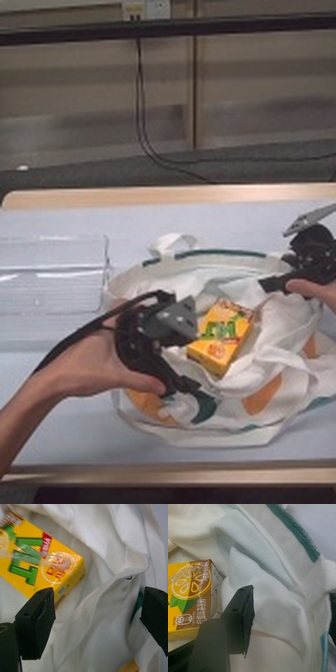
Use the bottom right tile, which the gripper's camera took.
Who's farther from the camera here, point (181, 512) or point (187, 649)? Depth comparison of point (181, 512) and point (187, 649): the farther is point (181, 512).
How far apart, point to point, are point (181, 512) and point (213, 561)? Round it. Straight-line distance, point (181, 512) to point (213, 561): 0.08 m.
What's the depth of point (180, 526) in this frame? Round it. From where the picture was taken, point (180, 526) is about 0.19 m away.
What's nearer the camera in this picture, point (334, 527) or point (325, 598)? When point (334, 527) and point (325, 598) are compared by distance to the camera, the closer is point (325, 598).
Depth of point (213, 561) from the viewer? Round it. From the lens, point (213, 561) is about 0.17 m away.
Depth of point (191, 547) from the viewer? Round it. The range from the camera to point (191, 547) is 0.18 m.
